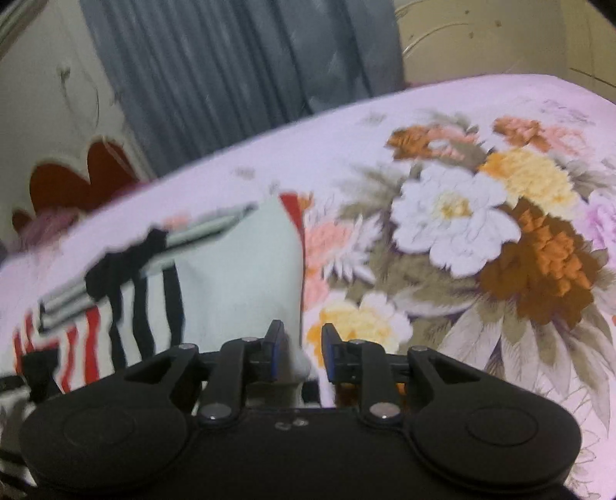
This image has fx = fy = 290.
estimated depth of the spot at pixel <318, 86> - 124.2cm.
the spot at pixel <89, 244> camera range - 43.2cm.
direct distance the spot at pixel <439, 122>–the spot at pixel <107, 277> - 52.7cm.
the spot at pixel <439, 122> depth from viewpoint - 35.9cm.
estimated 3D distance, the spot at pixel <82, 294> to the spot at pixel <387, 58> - 156.8cm.
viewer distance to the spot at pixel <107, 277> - 32.1cm.
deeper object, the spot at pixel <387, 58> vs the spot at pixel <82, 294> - The spot at pixel <387, 58>.
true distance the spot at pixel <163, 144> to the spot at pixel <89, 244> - 117.7cm.
